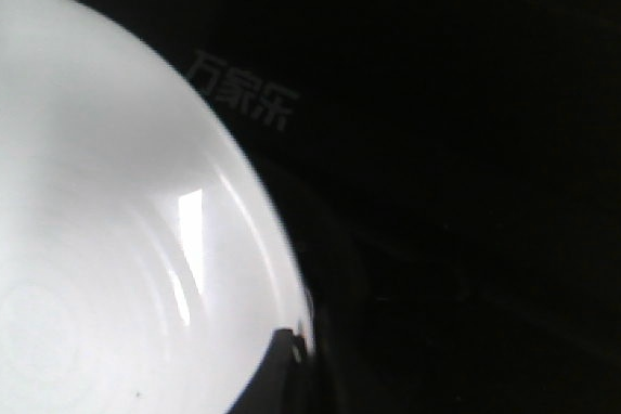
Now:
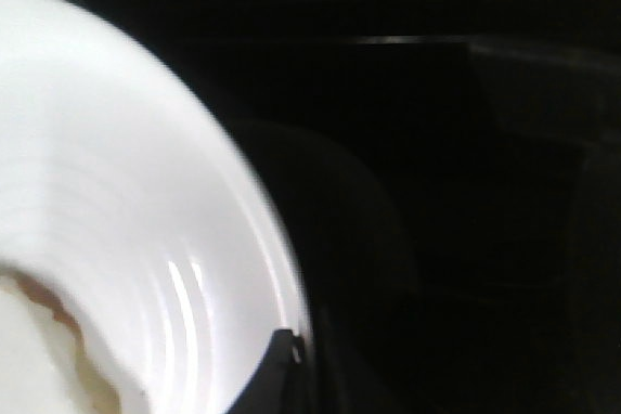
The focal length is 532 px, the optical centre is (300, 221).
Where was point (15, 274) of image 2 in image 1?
out of view
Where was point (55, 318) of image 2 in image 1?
out of view
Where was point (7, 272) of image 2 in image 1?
out of view
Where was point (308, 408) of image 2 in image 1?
on the gripper
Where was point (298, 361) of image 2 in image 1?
on the gripper
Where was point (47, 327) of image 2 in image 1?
out of view
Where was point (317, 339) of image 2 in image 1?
on the gripper
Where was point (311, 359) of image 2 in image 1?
on the gripper
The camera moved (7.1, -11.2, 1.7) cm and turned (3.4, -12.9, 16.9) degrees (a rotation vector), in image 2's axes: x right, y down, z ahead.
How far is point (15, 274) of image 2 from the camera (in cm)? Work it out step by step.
In image 1: out of view, so can't triangulate
Estimated depth ≈ 14.5 cm
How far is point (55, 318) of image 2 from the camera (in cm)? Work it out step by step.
In image 1: out of view, so can't triangulate
Estimated depth ≈ 14.1 cm
